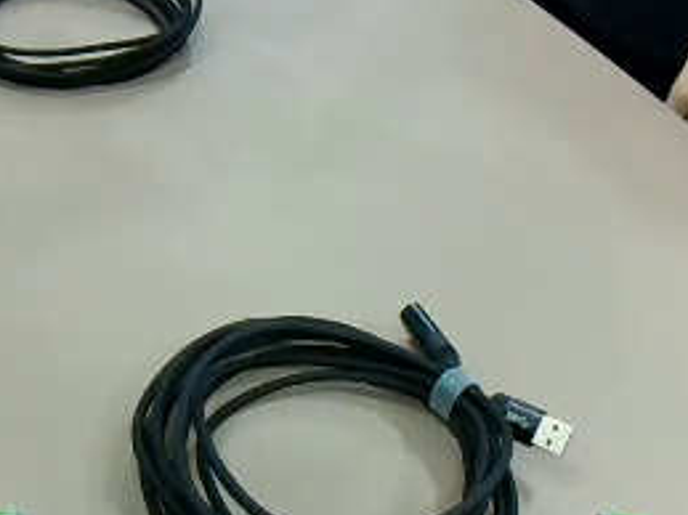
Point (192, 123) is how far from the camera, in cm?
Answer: About 49.5 cm.
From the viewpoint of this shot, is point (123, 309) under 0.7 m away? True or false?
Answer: True.
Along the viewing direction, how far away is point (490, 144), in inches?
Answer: About 20.9 in.
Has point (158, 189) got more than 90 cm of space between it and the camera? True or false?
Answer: False.
